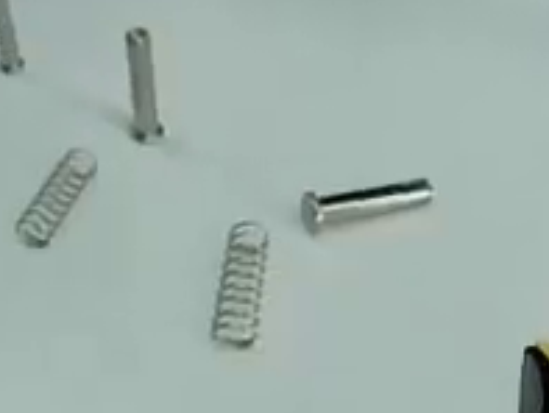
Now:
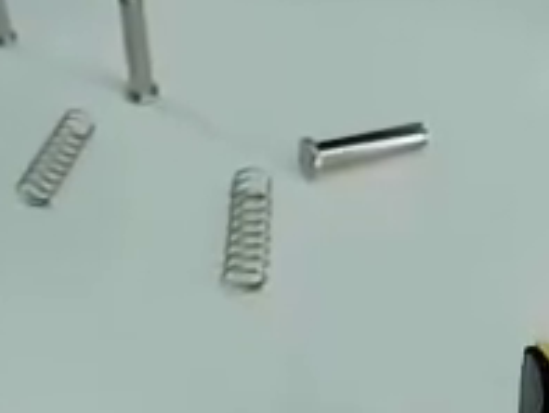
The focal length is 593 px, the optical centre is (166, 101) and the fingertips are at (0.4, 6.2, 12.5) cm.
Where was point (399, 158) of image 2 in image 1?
[403, 214]
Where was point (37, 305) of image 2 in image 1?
[31, 350]
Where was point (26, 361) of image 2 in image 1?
[17, 406]
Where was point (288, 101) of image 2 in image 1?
[294, 149]
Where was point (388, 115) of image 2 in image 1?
[394, 168]
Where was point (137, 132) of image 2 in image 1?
[141, 173]
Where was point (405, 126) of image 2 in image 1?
[410, 183]
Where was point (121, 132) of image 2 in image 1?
[124, 173]
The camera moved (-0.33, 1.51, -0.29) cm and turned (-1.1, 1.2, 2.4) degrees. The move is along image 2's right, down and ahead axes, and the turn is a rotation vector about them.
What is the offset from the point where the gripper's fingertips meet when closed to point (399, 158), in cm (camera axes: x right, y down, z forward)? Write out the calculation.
Same point in image 1: (403, 214)
Lens distortion: too large to triangulate
Depth: about 24.7 cm
Right of the camera: about 10.3 cm
Down from the camera: about 2.5 cm
From the fingertips = (right, down, depth) - fingertips = (10.3, 2.5, 24.7) - (0.4, 6.2, 12.5) = (9.9, -3.7, 12.2) cm
Between the fingers? no
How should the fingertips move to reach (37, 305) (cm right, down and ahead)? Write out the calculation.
Same point in image 1: (31, 350)
Lens distortion: too large to triangulate
Depth: about 20.3 cm
Right of the camera: about -4.7 cm
Down from the camera: about 7.4 cm
From the fingertips = (right, down, depth) - fingertips = (-4.7, 7.4, 20.3) - (0.4, 6.2, 12.5) = (-5.1, 1.2, 7.8) cm
Between the fingers? no
